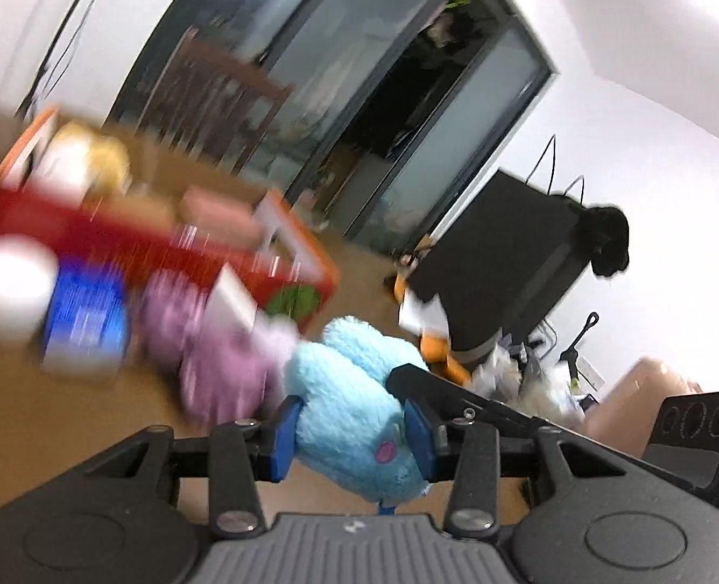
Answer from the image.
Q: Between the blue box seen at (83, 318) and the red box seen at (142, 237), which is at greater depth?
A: The red box is deeper.
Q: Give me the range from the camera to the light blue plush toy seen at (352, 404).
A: Looks like 13.7cm.
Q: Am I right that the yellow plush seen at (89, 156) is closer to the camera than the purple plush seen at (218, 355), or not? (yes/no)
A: no
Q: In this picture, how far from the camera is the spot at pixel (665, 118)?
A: Its depth is about 215.3cm.
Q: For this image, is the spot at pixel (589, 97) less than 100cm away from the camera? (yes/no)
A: no
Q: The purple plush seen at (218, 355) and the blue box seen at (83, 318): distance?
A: They're about 9.4cm apart.
